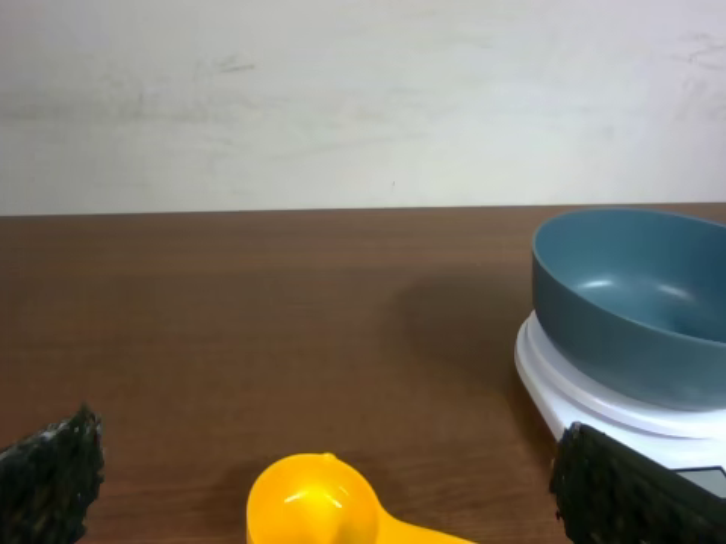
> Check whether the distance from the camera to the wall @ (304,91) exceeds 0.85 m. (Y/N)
N
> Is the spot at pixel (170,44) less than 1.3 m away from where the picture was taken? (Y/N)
Y
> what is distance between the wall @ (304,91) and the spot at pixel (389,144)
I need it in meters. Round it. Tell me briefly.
Just about 0.12 m.
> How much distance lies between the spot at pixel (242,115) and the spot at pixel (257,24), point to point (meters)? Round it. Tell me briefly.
About 0.10 m, straight-line.
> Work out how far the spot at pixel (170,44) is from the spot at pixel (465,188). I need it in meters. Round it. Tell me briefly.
The distance is about 0.38 m.
